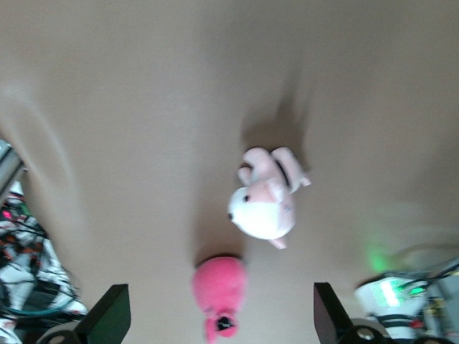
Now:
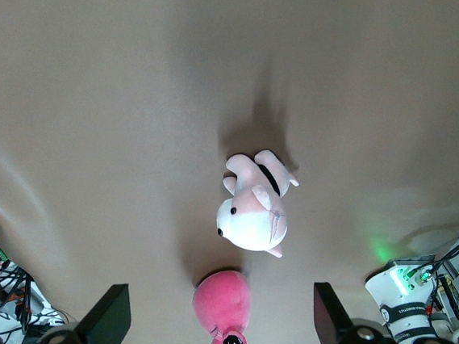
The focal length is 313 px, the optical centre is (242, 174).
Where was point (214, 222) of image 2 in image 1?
[225, 207]
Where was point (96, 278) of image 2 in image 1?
[106, 244]
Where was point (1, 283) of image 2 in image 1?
[17, 235]
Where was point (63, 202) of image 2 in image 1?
[89, 168]
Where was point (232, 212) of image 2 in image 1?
[245, 200]
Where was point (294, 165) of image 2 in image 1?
[307, 165]
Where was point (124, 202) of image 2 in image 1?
[145, 177]
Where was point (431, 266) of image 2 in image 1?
[423, 283]
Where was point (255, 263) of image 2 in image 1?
[255, 254]
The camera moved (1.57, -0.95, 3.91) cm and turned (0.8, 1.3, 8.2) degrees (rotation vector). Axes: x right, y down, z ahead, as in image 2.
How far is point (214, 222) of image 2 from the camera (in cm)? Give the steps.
Match in image 1: (225, 207)
Lens distortion: small
With the camera's turn undone = (225, 207) rotated by (-0.8, -1.3, -8.2) degrees = (223, 214)
Shift in x = 223 − 214 = 9 px, too small to triangulate
Estimated depth ≈ 69.6 cm
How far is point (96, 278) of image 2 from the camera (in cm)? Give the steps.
Match in image 1: (106, 244)
Lens distortion: small
With the camera's turn undone = (106, 244) rotated by (-0.8, -1.3, -8.2) degrees = (109, 269)
Shift in x = 109 − 96 = 13 px
Pixels from centre = 109 − 242 = -133 px
Depth = (focal length × move right − pixels from centre × move ahead) / shift = (313 × 1.57 − (-133) × 3.91) / 13 = (491.41 − (-520.03)) / 13 = 1011.44 / 13 = 77.8 cm
